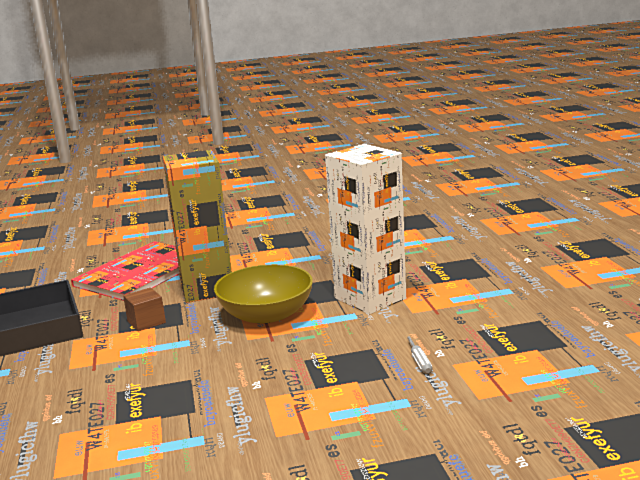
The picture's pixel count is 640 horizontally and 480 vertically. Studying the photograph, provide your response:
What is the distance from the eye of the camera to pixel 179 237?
113.7 cm

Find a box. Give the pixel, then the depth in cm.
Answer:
(367, 226), 105.4 cm

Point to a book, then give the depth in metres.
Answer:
[131,271], 1.268 metres

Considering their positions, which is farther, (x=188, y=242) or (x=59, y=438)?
(x=188, y=242)

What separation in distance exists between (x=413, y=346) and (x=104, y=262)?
0.600m

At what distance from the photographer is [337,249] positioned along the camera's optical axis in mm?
1115

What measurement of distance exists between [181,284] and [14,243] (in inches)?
16.78

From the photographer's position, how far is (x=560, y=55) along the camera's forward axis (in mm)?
2982

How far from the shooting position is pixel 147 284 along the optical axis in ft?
4.016

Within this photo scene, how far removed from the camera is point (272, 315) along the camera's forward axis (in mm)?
1059

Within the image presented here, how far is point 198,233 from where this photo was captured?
44.98 inches

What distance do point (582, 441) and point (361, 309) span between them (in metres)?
0.381

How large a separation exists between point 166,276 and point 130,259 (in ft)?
0.317

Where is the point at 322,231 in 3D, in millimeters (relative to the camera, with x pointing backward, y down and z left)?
(-1413, -15, -4)

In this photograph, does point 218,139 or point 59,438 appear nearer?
point 59,438

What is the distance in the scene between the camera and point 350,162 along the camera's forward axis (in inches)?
40.87

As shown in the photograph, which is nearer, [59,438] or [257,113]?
[59,438]

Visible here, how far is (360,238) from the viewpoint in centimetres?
106.5

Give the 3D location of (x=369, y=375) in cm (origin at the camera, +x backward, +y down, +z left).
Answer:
(-94.9, 15.9, -5.8)
